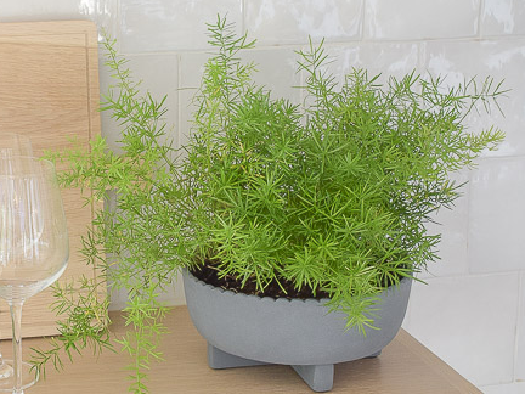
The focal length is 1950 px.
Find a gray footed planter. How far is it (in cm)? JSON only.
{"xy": [287, 330], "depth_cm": 151.1}
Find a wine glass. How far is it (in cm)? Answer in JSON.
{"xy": [17, 268], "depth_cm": 148.4}
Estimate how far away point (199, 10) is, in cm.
171.4
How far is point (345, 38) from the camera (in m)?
1.747
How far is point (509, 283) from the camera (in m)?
1.833
